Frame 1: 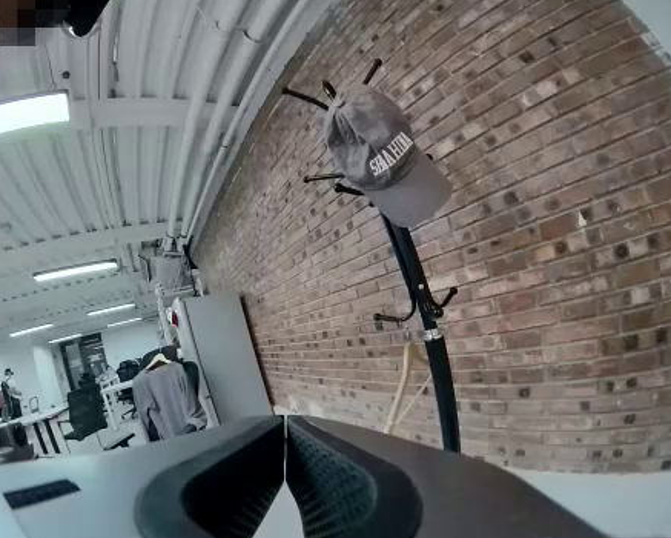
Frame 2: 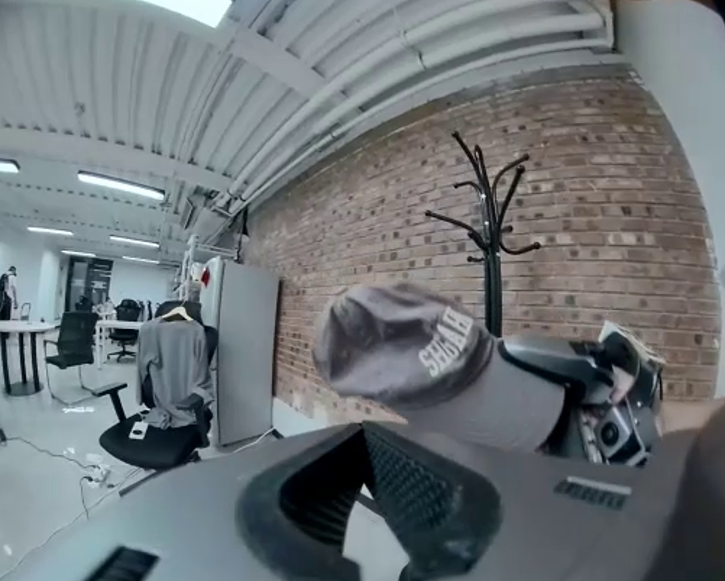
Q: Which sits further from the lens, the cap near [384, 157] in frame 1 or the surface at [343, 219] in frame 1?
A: Looking at the surface at [343, 219] in frame 1 and the cap near [384, 157] in frame 1, the one further back is the surface at [343, 219] in frame 1.
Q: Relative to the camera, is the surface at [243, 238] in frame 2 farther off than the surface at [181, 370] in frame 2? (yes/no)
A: yes
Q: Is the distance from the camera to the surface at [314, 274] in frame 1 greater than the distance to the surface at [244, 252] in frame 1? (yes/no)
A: no
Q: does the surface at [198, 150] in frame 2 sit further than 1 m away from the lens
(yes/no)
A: yes
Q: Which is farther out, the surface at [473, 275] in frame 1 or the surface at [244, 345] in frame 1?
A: Of the surface at [473, 275] in frame 1 and the surface at [244, 345] in frame 1, the camera is farther from the surface at [244, 345] in frame 1.
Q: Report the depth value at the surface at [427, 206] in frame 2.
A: The camera sees the surface at [427, 206] in frame 2 at a depth of 1.16 m.
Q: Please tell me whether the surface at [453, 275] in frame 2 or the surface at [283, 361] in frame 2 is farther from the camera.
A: Of the surface at [453, 275] in frame 2 and the surface at [283, 361] in frame 2, the one with the larger depth is the surface at [283, 361] in frame 2.
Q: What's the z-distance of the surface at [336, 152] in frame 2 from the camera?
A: The estimated depth of the surface at [336, 152] in frame 2 from the camera is 1.79 m.
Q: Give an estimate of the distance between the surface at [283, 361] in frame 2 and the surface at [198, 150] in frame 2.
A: Straight-line distance, the surface at [283, 361] in frame 2 to the surface at [198, 150] in frame 2: 2.62 m.
